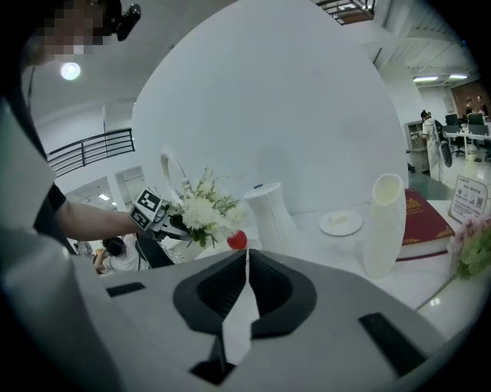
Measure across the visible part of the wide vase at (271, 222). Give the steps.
Real size: about 7.2 cm
Edge pixels: (257, 228), (290, 216)
Apparent size = sqrt((290 - 257)^2 + (228 - 216)^2) = 35 px
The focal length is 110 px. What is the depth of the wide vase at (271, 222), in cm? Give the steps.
Depth = focal length * real size / apparent size = 110 * 7.2 / 35 = 22.6 cm
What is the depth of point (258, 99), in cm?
46.0
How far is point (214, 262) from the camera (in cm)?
7.8
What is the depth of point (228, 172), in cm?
72.3
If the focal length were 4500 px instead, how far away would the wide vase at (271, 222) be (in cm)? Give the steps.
Depth = focal length * real size / apparent size = 4500 * 7.2 / 35 = 925.7 cm
